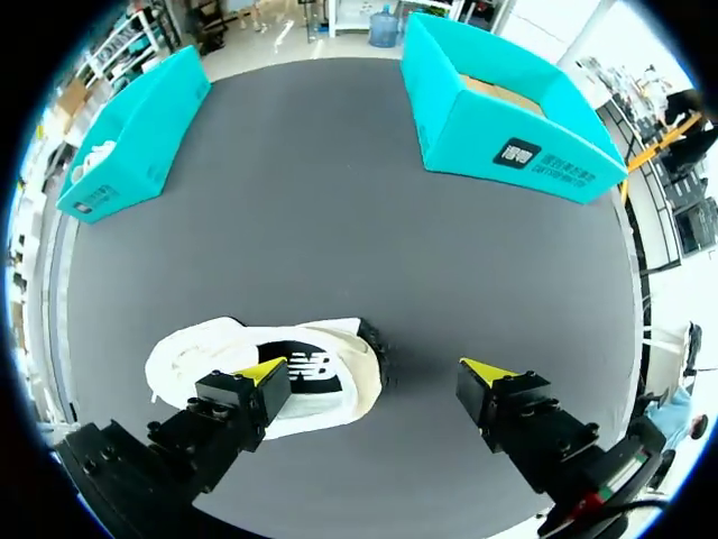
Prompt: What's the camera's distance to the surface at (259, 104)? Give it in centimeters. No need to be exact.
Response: It's roughly 29 cm from the lens.

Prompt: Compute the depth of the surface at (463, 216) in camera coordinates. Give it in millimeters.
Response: I'd estimate 284 mm.

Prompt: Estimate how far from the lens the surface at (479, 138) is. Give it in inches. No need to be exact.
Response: The depth is 9 in.

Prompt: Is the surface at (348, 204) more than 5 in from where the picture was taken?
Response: Yes

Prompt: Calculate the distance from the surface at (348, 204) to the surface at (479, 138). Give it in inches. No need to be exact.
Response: 7 in

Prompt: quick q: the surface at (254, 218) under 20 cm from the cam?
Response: No

